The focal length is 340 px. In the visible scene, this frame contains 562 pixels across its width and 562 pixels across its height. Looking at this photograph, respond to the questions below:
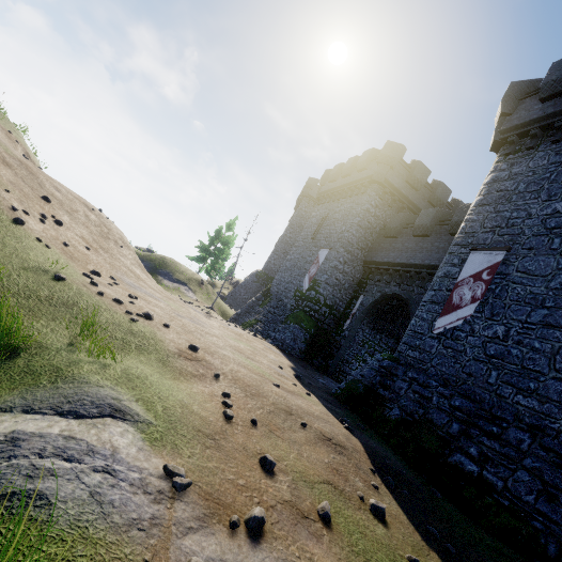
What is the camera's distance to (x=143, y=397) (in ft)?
17.8

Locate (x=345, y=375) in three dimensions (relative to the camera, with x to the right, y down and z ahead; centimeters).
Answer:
(439, 634, 2284)

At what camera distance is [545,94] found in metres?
13.8

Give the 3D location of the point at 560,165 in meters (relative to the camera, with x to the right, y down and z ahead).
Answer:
(10.56, -4.38, 12.31)

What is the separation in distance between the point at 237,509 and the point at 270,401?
3783 millimetres

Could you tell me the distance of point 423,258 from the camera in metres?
19.7

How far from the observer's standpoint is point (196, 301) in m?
29.1

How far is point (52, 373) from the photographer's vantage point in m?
5.21

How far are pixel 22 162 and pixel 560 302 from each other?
20885 mm

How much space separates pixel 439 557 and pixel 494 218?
488 inches

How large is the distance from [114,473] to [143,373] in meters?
2.43

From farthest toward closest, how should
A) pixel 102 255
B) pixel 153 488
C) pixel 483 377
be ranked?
pixel 102 255 > pixel 483 377 > pixel 153 488

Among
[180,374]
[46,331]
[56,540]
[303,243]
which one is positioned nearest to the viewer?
[56,540]

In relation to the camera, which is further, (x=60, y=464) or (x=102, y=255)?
(x=102, y=255)

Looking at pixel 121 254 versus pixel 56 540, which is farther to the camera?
pixel 121 254

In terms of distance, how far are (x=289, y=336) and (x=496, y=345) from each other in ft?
45.1

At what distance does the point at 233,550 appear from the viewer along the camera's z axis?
372 cm

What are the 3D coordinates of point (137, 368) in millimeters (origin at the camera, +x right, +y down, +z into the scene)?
(-2511, 1530, 6180)

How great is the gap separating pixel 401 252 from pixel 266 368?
13836mm

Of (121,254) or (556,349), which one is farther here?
(121,254)

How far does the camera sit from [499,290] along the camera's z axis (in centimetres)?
1183

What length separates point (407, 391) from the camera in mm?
12365

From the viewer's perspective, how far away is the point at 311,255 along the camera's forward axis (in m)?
28.4
